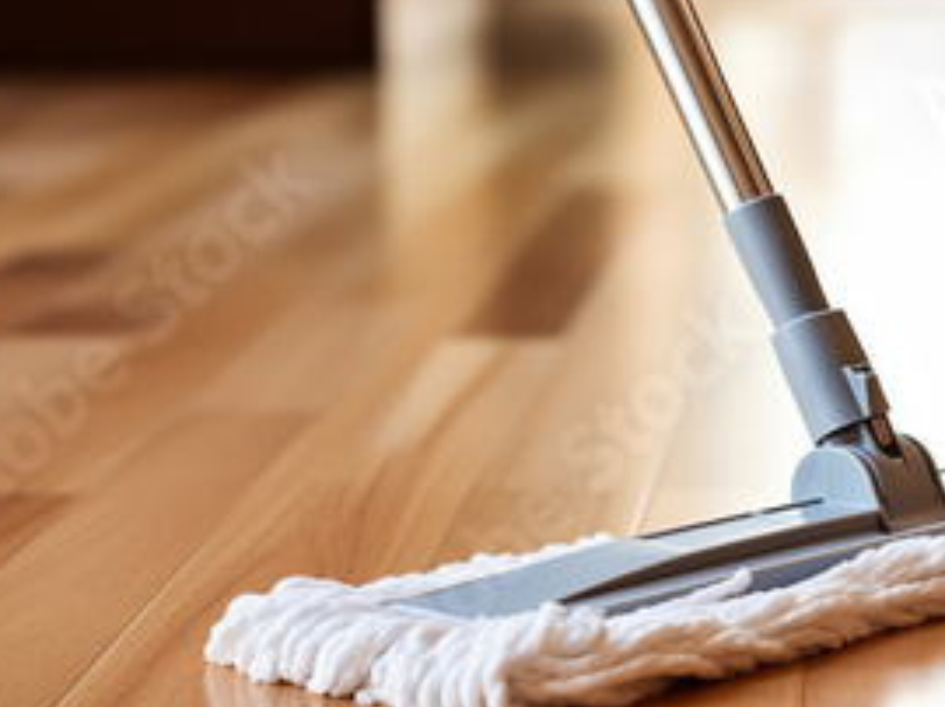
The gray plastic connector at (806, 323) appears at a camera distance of 1.40m.
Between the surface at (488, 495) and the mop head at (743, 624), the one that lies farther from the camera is the surface at (488, 495).
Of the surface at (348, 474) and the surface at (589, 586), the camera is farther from the surface at (348, 474).
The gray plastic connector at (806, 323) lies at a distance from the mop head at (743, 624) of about 0.14m.
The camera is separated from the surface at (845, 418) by 1.39m.
